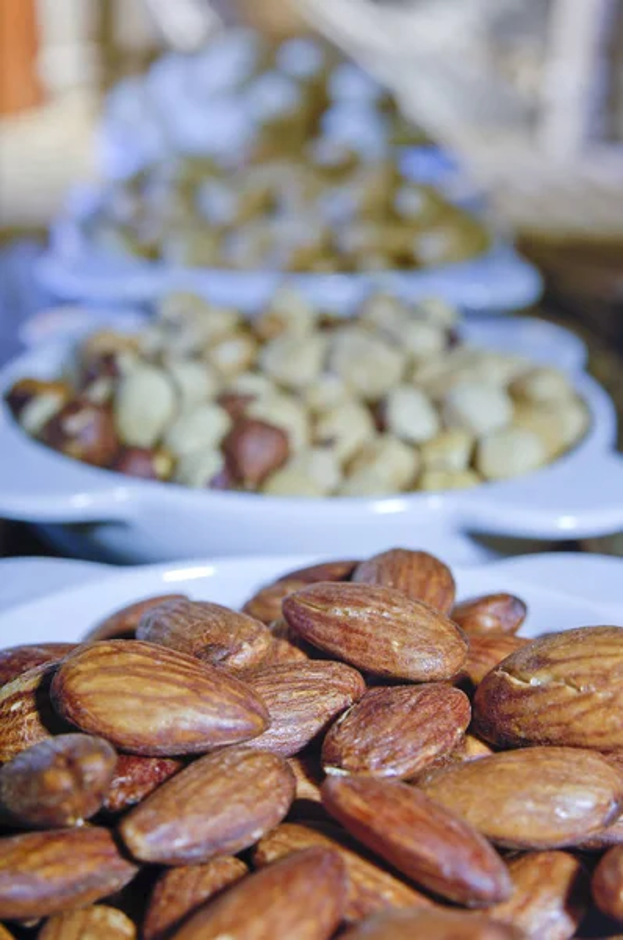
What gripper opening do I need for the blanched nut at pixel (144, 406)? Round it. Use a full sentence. To grasp the blanched nut at pixel (144, 406), the gripper must open about 0.01 m.
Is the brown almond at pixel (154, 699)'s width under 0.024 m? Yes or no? Yes
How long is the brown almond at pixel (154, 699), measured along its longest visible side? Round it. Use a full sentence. The true length of the brown almond at pixel (154, 699), not its pixel size, is 0.03 m.
